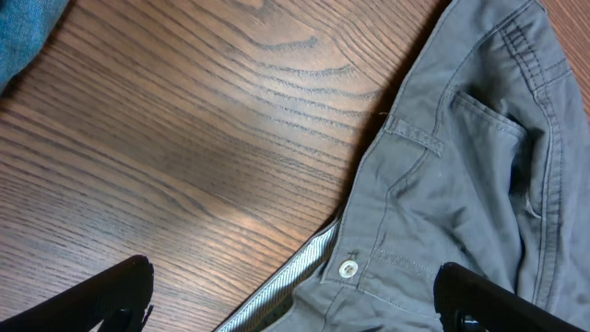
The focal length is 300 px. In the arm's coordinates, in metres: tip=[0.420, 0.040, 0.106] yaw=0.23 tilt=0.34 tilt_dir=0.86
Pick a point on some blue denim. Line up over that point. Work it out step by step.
Blue denim: pixel (29, 17)
Going straight down, the gripper lands at: (247, 175)
Offset right in the picture ≈ -0.096 m
Offset up in the picture ≈ 0.086 m
Picture right, in the arm's axes = (cos(yaw), sin(yaw)) = (cos(0.23), sin(0.23)) = (0.974, 0.228)
Picture up, in the arm's axes = (-sin(yaw), cos(yaw)) = (-0.228, 0.974)
Move = offset right * picture right + offset up * picture up = -0.096 * (0.974, 0.228) + 0.086 * (-0.228, 0.974) = (-0.113, 0.062) m
New position = tip + move = (0.420, 0.040) + (-0.113, 0.062) = (0.307, 0.102) m
Distance to move = sqrt((-0.113)^2 + 0.062^2) = 0.129 m
Lined up before moving (within 0.02 m)? 0.129 >= 0.02, so no
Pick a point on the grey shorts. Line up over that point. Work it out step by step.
Grey shorts: pixel (470, 195)
Going straight down, the gripper lands at: (247, 175)
Offset right in the picture ≈ 0.165 m
Offset up in the picture ≈ -0.019 m
Picture right, in the arm's axes = (cos(yaw), sin(yaw)) = (cos(0.23), sin(0.23)) = (0.974, 0.228)
Picture up, in the arm's axes = (-sin(yaw), cos(yaw)) = (-0.228, 0.974)
Move = offset right * picture right + offset up * picture up = 0.165 * (0.974, 0.228) + (-0.019) * (-0.228, 0.974) = (0.165, 0.019) m
New position = tip + move = (0.420, 0.040) + (0.165, 0.019) = (0.585, 0.059) m
Distance to move = sqrt(0.165^2 + 0.019^2) = 0.166 m
Lined up before moving (within 0.02 m)? 0.166 >= 0.02, so no
